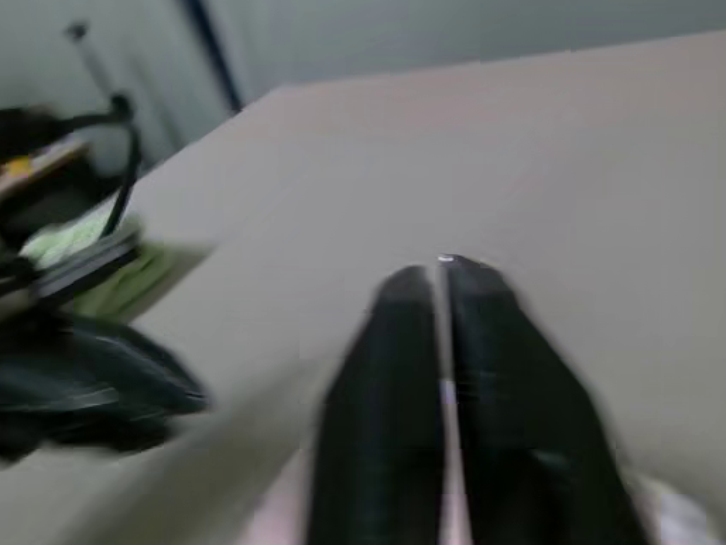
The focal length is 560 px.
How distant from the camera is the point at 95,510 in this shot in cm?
29.0

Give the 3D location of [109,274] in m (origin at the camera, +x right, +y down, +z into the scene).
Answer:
(-0.092, 0.001, 0.207)

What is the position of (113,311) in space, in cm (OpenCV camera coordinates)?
(-19.8, 3.1, 45.4)

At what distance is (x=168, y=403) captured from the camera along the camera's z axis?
14.3 cm

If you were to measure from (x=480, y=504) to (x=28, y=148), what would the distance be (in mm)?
178

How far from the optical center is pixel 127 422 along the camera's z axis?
0.145 metres

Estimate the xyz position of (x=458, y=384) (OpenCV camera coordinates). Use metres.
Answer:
(0.012, 0.014, 0.071)

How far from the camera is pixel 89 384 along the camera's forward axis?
0.493 feet

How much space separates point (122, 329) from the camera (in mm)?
171

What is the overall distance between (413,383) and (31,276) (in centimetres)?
15.6

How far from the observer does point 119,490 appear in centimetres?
29.4

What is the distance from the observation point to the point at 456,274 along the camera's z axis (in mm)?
86

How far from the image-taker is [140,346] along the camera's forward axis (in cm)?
16.2

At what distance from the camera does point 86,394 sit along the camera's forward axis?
0.484 feet
